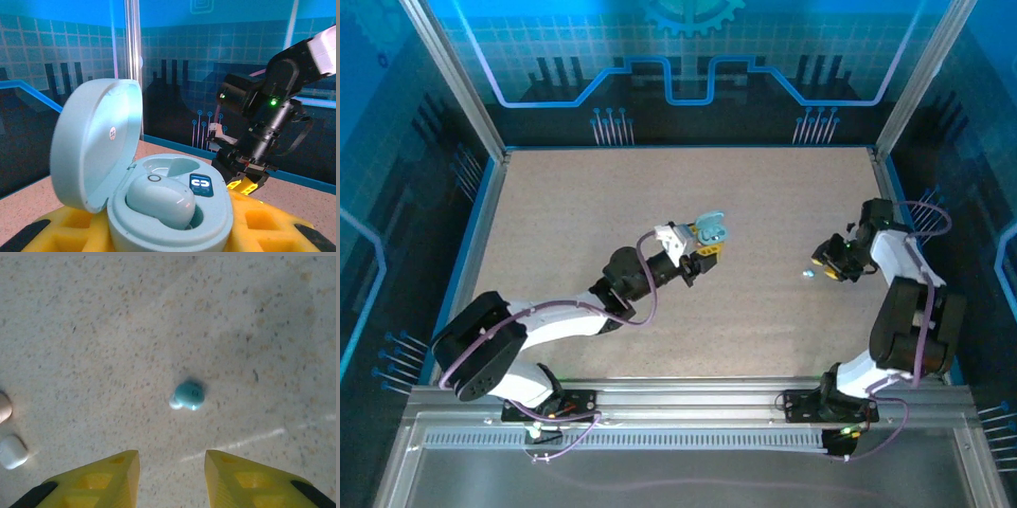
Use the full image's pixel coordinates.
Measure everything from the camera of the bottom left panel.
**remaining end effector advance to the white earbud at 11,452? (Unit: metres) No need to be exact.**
Looks like 0.14 metres.

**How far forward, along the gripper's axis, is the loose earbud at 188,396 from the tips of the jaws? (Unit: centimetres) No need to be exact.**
The loose earbud at 188,396 is 5 centimetres ahead.

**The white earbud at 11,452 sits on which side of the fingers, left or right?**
Left, as far as I can tell.

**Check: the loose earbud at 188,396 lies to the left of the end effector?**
no

